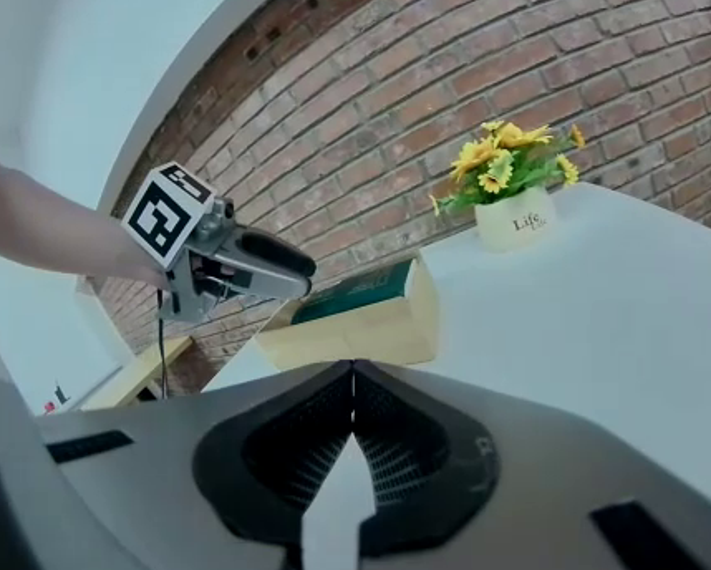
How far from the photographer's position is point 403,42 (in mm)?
356

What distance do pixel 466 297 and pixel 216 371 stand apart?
1310 mm

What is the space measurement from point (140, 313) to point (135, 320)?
0.577 ft

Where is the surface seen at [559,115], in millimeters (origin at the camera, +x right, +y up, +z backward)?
(402, 314, -337)

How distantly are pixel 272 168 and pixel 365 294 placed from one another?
48.9 cm

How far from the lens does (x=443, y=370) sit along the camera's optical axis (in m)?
0.235

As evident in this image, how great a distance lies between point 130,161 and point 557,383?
1168 mm

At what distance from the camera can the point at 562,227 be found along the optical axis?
1.008ft

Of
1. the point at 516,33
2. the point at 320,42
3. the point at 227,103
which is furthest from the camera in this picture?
the point at 227,103

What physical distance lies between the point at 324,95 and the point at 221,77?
32.8 centimetres

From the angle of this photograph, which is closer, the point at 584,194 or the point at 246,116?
the point at 584,194

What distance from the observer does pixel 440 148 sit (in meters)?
0.445

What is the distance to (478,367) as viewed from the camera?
0.706 feet

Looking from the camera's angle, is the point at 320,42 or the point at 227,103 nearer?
the point at 320,42

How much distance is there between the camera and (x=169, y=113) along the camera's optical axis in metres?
0.581

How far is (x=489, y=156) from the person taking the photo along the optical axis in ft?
0.947

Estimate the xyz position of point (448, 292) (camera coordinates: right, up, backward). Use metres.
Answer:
(0.132, -0.013, -0.349)

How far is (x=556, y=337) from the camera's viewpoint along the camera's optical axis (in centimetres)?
18.8

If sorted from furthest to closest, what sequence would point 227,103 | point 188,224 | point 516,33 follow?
point 227,103
point 516,33
point 188,224

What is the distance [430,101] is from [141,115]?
758 millimetres

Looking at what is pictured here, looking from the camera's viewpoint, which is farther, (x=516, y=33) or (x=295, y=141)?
(x=295, y=141)

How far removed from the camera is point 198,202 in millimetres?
203

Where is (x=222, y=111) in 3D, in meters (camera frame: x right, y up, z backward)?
(-0.366, 0.461, -0.536)
